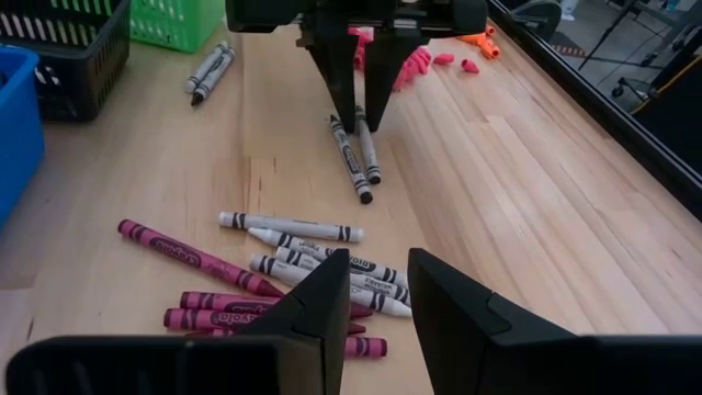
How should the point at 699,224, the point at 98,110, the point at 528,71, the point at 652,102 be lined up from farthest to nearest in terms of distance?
1. the point at 652,102
2. the point at 528,71
3. the point at 699,224
4. the point at 98,110

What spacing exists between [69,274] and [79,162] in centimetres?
7.7

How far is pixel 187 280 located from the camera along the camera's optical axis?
174 mm

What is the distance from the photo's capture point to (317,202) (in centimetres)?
22.8

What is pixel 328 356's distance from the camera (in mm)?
62

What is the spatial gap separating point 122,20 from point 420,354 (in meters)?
0.280

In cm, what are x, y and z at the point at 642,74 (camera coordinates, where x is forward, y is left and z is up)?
(282.4, -235.0, 99.9)

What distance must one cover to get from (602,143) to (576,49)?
325.5 cm

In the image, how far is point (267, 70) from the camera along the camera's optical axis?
1.049ft

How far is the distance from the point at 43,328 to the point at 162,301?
45 mm

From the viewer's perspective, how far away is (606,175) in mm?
328

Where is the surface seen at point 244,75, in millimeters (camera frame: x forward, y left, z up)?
(306, 90, 106)

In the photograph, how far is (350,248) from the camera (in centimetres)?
20.9

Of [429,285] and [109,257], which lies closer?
[429,285]

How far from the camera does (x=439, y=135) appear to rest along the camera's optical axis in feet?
1.020

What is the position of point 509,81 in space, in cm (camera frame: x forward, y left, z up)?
(42.1, -19.1, 13.9)

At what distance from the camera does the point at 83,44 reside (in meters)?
0.275

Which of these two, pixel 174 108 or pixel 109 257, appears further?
pixel 174 108

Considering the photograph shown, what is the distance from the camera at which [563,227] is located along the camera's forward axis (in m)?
0.266

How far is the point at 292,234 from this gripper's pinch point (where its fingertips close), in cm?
10.3

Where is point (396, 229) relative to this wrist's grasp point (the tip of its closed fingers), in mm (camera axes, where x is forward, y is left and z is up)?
(118, -20, -1)

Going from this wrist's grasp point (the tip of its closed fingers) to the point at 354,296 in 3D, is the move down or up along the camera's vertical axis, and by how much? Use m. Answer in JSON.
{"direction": "down", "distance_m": 0.031}

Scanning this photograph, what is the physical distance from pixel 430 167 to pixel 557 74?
298 mm

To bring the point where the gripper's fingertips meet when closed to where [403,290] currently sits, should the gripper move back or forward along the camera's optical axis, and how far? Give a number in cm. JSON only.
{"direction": "forward", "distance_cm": 8.2}

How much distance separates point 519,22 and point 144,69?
504 mm

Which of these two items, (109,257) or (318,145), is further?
(318,145)

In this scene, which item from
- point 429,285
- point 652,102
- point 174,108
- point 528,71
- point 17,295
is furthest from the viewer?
point 652,102
